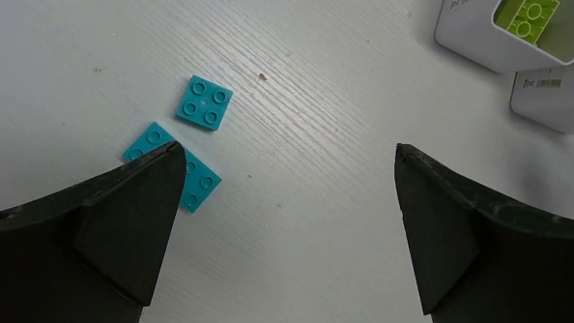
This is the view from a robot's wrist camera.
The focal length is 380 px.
Operator: If the gripper's lateral error is its position minus the cyan lego seen at (205, 101)'s, with leftward positive in the camera view, is that error negative or positive?
Robot: Negative
Operator: Shifting the gripper to the camera's right: is that moving closer to the green brick seen at (527, 13)?
Robot: Yes
Operator: In normalised coordinates running from -1 at the right edge to +1 at the left edge, is the green brick seen at (527, 13)'s horizontal coordinate positive or negative?
Robot: Negative
Operator: If the gripper ignored the item closer to the image's top edge, which of the cyan lego seen at (205, 101) or the green brick seen at (527, 13) would it pick?
Robot: The cyan lego
